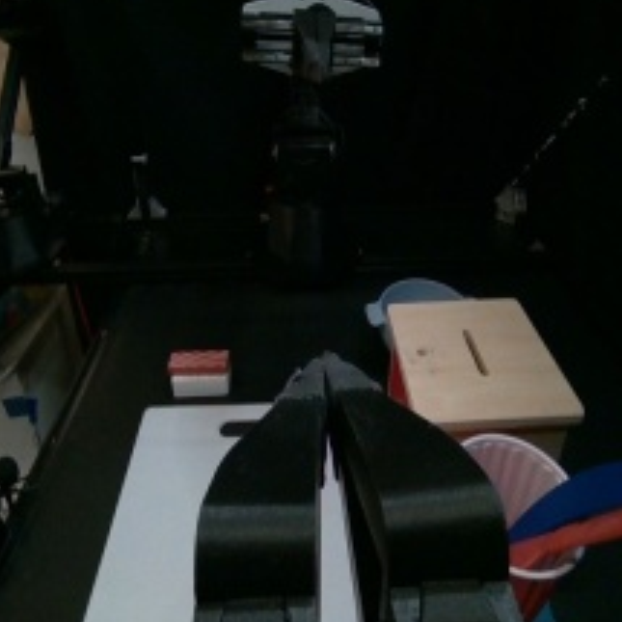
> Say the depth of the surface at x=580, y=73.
roughly 28.4 inches
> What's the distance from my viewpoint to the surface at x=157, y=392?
roughly 22.4 inches
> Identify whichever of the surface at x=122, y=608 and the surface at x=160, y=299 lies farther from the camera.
the surface at x=160, y=299
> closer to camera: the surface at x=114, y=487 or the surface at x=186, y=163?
the surface at x=114, y=487
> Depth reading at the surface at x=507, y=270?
roughly 31.1 inches
